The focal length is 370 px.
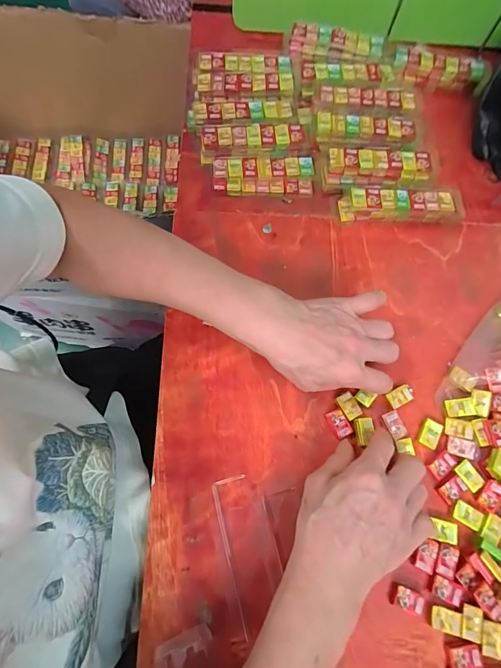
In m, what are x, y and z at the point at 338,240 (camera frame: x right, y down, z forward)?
(0.102, -0.109, 0.427)

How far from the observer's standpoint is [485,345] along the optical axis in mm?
392

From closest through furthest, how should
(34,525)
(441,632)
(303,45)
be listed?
(34,525)
(441,632)
(303,45)

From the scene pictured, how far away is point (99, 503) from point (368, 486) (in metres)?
0.205

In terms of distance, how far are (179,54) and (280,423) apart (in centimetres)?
67.6

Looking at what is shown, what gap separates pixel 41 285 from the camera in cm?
69.7

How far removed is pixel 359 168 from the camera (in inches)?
16.84

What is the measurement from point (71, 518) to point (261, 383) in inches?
7.61

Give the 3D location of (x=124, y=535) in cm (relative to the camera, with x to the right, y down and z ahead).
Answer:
(-11.0, 17.6, 32.0)

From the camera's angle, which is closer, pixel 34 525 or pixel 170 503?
pixel 34 525

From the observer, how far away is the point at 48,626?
0.231 meters

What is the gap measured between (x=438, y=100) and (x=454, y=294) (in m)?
0.306

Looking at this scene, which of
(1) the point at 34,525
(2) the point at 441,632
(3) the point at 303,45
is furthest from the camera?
(3) the point at 303,45

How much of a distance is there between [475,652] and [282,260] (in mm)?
389

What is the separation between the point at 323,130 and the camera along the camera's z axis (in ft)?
1.450

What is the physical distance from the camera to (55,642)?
0.229 metres

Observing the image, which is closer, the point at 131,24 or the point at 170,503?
the point at 170,503

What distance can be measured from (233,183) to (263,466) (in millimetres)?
316

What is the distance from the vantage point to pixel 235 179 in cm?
43.3

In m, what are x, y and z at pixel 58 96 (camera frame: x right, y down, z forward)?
(-0.384, -0.474, 0.734)

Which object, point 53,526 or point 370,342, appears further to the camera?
point 370,342

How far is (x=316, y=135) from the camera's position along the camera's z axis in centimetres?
44.4

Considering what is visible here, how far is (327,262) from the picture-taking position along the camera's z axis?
0.420 metres
